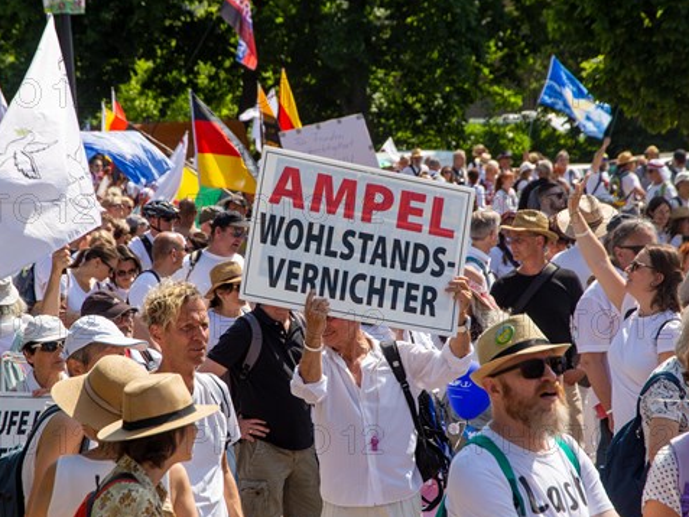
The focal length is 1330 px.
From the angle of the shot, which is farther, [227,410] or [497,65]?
[497,65]

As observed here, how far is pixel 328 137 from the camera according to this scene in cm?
1237

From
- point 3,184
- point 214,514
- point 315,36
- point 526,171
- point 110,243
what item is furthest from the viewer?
point 315,36

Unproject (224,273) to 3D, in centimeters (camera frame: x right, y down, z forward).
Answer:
(-69, 9, 763)

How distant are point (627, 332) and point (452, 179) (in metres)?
15.3

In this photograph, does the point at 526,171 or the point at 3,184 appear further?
the point at 526,171

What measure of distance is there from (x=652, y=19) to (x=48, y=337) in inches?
617

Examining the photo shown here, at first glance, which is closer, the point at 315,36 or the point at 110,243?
the point at 110,243

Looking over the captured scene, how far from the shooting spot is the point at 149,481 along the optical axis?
3.93 metres

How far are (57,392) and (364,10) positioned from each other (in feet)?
99.9

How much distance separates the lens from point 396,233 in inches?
233

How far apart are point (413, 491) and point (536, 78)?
39.4m

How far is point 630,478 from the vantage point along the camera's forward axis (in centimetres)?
579

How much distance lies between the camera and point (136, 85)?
4384 cm

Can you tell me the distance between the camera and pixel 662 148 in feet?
139

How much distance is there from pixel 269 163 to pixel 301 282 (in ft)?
1.80

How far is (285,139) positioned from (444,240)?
7.00 m

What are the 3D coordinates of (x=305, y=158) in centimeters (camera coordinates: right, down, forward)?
(-17, -44, 589)

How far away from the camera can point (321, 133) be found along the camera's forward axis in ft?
41.0

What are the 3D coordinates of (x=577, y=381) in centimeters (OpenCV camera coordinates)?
(148, 78, 850)

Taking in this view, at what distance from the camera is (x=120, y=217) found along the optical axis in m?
15.1

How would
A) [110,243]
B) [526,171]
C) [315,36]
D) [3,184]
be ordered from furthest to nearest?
[315,36]
[526,171]
[110,243]
[3,184]

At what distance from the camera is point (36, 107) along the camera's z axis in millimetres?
7426
